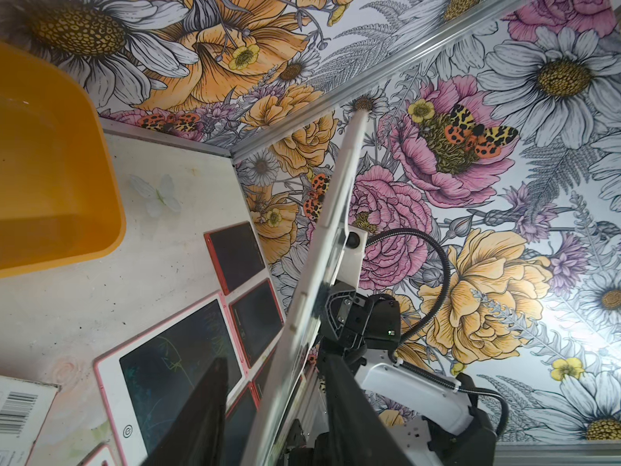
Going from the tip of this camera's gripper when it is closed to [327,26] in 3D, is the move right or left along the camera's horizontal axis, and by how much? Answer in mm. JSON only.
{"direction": "right", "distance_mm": 41}

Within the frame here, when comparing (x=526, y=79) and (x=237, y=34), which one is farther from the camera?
(x=526, y=79)

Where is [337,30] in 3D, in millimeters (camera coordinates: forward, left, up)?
(517, -51, 375)

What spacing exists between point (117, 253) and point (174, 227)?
0.442 ft

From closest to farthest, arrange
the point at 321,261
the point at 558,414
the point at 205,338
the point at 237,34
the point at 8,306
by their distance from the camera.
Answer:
the point at 321,261
the point at 8,306
the point at 237,34
the point at 205,338
the point at 558,414

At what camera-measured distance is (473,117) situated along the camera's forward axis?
71.7cm

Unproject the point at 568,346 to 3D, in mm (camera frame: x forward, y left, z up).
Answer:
(730, -625, -259)

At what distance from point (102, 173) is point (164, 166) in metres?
0.210

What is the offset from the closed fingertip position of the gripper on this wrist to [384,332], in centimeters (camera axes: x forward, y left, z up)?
(31.3, -11.7, -9.1)

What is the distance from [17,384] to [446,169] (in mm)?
878

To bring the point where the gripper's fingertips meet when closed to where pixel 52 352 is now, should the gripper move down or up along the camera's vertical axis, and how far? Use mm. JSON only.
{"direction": "down", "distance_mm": 83}

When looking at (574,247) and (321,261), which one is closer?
(321,261)

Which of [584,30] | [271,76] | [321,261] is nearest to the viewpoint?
[321,261]

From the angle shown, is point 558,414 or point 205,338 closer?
point 205,338

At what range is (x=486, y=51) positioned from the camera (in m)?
0.691

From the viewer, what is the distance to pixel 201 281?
53.5cm

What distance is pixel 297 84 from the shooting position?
2.121 ft

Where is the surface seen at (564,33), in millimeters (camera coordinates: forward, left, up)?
(649, -565, 421)

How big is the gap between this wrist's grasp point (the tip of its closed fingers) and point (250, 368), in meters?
0.580

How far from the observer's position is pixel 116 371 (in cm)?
33.2

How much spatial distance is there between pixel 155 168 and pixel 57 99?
0.627 feet

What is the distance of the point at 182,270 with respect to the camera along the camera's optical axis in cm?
49.5

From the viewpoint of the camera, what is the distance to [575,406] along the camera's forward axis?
2.439 feet

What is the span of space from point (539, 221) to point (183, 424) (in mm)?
876

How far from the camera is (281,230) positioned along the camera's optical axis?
0.888 meters

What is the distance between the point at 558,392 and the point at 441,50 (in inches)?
34.16

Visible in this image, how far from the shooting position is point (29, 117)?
0.995 ft
